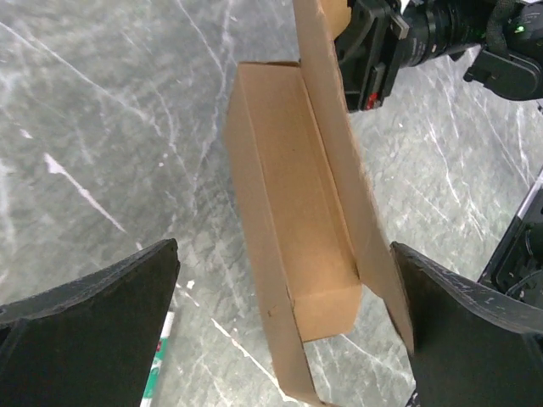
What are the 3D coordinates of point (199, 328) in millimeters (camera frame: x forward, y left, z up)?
(343, 66, -116)

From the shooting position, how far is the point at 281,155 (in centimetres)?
24.1

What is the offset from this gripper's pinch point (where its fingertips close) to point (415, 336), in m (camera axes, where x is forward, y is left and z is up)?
(-0.028, -0.044, -0.027)

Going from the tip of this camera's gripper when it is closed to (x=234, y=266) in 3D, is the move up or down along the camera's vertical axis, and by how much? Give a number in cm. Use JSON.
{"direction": "down", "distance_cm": 4.4}

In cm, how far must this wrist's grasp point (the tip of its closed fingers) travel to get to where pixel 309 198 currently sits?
8.5

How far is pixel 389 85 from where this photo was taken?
0.314m

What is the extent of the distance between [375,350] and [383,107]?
0.997 ft

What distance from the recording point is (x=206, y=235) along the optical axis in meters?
0.368

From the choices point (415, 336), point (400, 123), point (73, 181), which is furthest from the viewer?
point (400, 123)

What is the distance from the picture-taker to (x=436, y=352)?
0.099m

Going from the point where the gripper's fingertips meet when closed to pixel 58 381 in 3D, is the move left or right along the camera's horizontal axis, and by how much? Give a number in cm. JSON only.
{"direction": "left", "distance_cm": 4.9}

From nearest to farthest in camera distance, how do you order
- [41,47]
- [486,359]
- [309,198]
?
1. [486,359]
2. [309,198]
3. [41,47]

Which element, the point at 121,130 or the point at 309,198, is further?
the point at 121,130

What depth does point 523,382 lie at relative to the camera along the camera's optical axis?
0.060 meters

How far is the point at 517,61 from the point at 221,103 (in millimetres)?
285

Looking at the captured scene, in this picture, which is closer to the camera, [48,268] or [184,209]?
[48,268]

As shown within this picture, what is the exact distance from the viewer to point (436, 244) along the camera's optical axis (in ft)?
1.465

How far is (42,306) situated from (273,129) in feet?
0.617

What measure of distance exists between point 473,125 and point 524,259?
0.204 metres

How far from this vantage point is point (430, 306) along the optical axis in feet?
0.335

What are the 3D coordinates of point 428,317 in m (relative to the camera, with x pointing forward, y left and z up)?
(0.105, -0.047, -0.034)

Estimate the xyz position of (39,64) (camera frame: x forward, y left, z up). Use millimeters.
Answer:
(365, 221, 134)

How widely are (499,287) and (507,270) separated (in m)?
0.029

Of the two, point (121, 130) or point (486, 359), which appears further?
point (121, 130)

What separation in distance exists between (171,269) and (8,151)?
27.9 centimetres

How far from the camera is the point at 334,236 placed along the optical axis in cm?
22.0

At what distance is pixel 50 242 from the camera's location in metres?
0.328
